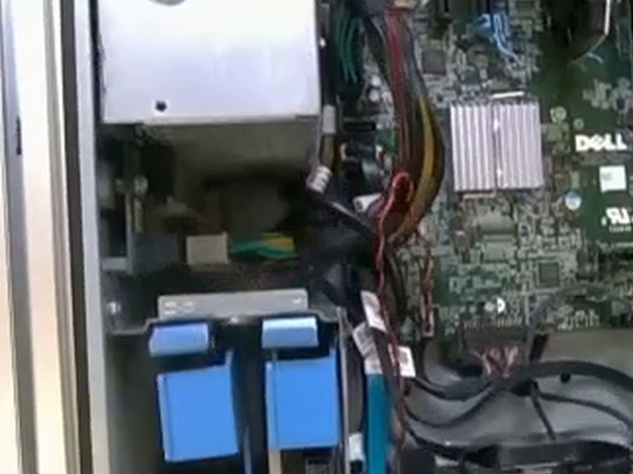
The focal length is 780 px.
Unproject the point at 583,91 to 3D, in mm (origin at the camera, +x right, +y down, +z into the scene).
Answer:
(131, -72, 373)

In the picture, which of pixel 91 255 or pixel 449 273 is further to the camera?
pixel 449 273

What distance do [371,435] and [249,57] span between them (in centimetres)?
15.2

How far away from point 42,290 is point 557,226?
25.1cm

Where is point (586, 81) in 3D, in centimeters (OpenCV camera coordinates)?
(13.3, -7.7, 37.3)

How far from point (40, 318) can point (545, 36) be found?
280 mm

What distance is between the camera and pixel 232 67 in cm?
22.6

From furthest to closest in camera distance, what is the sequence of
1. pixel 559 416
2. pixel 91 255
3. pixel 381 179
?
1. pixel 559 416
2. pixel 381 179
3. pixel 91 255

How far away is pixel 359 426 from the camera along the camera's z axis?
30.0 centimetres

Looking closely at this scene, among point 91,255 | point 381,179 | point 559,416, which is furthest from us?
point 559,416

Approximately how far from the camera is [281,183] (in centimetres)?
36.5

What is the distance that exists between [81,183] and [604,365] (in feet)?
0.908

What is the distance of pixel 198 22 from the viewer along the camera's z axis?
226 millimetres

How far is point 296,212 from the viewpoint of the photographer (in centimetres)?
36.4

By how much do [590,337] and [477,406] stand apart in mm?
68

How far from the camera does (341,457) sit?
0.783ft

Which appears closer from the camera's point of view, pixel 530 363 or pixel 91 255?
pixel 91 255

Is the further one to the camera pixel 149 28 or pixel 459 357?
pixel 459 357

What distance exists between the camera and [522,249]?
14.59 inches

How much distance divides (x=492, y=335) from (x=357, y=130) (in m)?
0.117

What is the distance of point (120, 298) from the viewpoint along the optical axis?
9.44 inches

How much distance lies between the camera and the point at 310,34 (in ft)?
0.743

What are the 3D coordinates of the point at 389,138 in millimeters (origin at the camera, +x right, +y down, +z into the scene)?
(35, -47, 368)
